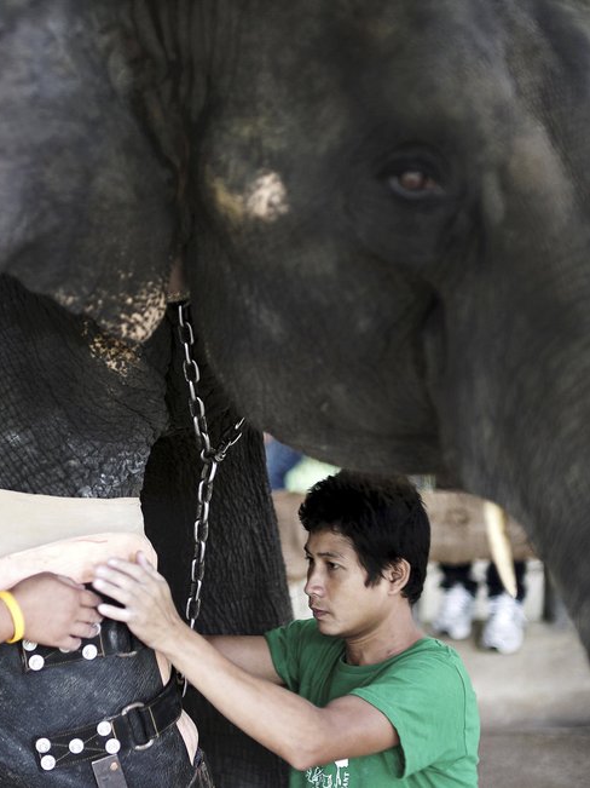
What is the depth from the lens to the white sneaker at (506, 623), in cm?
453.1
